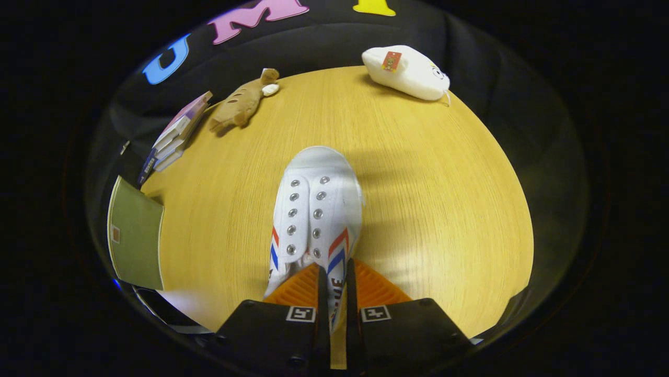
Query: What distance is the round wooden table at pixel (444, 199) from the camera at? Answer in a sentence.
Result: The camera's distance to the round wooden table at pixel (444, 199) comes out to 180 mm.
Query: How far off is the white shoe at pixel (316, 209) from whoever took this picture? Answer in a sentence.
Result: In camera coordinates, the white shoe at pixel (316, 209) has a depth of 148 mm.
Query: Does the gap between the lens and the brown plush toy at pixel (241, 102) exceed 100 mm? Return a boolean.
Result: true
